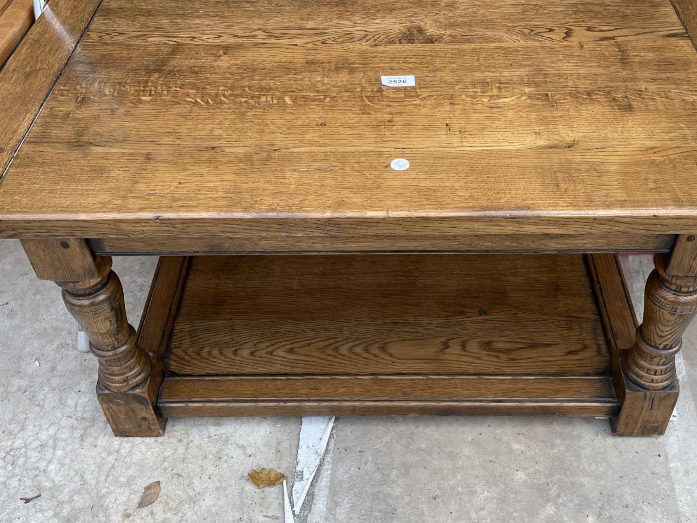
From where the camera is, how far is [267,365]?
1574mm

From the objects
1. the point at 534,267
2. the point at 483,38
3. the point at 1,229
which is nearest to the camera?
the point at 1,229

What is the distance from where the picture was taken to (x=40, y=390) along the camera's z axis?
1.69 metres

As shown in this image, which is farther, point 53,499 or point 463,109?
point 53,499

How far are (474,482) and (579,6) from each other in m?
0.97

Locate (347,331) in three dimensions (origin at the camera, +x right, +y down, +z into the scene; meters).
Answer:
(0.00, 0.15, 1.62)

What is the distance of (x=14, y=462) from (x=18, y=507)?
0.36 ft

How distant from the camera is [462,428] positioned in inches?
61.3

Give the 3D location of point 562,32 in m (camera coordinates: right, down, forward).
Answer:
(0.41, -0.44, 1.40)

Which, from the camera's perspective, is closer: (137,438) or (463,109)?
(463,109)

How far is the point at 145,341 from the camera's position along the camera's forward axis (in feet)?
5.22

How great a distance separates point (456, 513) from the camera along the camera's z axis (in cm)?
143

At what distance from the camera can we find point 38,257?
121 centimetres

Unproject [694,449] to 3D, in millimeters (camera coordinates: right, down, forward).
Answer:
(700, 381, 1496)

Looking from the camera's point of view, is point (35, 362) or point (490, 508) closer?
point (490, 508)

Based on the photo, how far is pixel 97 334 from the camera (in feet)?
4.50

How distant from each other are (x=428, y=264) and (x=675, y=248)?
69cm

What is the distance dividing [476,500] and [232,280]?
0.73 metres

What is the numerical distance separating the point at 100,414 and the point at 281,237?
765 mm

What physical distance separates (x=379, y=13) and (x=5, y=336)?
3.80ft

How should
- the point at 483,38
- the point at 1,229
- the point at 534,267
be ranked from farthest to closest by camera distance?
the point at 534,267
the point at 483,38
the point at 1,229

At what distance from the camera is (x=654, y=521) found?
1.40 metres

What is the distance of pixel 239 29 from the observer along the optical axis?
1.46 metres
